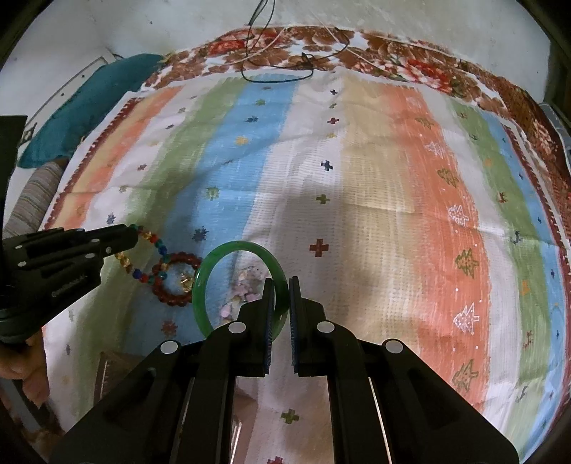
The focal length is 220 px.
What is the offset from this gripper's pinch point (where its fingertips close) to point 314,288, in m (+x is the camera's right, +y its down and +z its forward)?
(0.027, 0.016, 0.075)

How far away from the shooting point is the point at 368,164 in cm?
27.3

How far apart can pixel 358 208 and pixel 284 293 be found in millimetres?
162

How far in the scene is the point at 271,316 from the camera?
0.090 metres

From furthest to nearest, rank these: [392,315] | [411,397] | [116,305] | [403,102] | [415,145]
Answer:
[403,102], [415,145], [116,305], [392,315], [411,397]

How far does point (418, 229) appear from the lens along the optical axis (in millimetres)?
221

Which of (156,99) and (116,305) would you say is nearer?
(116,305)

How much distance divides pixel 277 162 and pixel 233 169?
0.201 ft

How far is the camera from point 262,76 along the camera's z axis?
44.7 centimetres

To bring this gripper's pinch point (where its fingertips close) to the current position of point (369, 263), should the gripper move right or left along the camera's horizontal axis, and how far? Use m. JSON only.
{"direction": "right", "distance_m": 0.085}

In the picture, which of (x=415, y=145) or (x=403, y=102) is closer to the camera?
(x=415, y=145)

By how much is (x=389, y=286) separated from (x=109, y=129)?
31.08 inches

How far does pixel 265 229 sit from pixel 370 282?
0.409ft

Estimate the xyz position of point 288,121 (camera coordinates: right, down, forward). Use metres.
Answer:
(0.005, -0.187, 0.336)

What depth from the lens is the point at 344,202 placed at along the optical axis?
0.808ft

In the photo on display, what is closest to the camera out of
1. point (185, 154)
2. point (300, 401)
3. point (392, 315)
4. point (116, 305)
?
point (300, 401)

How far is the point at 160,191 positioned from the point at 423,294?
37.3cm

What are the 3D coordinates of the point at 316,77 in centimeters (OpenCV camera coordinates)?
(7.5, -36.6, 41.9)

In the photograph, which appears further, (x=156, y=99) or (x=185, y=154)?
(x=156, y=99)

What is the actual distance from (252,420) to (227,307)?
0.390 ft

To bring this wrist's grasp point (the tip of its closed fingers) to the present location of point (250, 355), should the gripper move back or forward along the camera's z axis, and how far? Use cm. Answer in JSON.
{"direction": "back", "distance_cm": 6.1}

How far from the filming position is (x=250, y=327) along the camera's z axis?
8.1cm

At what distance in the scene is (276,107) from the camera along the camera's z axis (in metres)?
0.361

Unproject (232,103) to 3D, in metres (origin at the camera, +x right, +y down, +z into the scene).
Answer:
(-0.108, -0.269, 0.389)

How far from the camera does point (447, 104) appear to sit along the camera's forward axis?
0.356 meters

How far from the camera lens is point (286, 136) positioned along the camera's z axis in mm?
316

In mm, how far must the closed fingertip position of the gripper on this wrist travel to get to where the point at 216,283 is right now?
117
